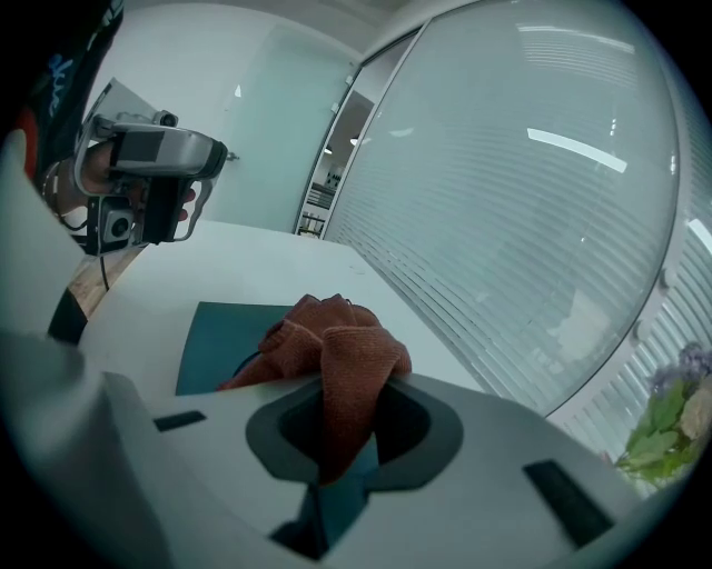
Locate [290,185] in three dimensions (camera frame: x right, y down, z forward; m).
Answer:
(-0.659, -0.958, 1.453)

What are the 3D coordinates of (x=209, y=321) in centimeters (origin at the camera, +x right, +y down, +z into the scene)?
(-11.9, 3.2, 10.7)

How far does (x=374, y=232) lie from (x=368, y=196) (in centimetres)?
17.8

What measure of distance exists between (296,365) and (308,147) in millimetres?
1846

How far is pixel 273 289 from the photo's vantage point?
282 mm

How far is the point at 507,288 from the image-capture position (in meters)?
0.261

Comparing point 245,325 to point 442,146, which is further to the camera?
point 442,146

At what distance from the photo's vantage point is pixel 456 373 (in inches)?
10.84

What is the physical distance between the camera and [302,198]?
5.194 ft

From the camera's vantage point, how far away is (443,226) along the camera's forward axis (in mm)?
387

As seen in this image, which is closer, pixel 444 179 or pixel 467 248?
pixel 467 248

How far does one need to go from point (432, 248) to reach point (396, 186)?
275mm

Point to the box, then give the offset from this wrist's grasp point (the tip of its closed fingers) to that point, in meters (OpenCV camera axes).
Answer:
(228,335), offset (-0.092, -0.013, 0.001)

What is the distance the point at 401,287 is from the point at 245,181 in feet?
5.460

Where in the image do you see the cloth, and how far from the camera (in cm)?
[335, 339], 7.2 cm

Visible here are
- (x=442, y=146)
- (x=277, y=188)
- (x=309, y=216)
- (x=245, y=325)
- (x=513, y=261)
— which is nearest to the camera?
(x=245, y=325)

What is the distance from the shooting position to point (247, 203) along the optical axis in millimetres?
1358

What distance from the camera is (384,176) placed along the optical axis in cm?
58.1

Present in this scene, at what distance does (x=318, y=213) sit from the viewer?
2.178m
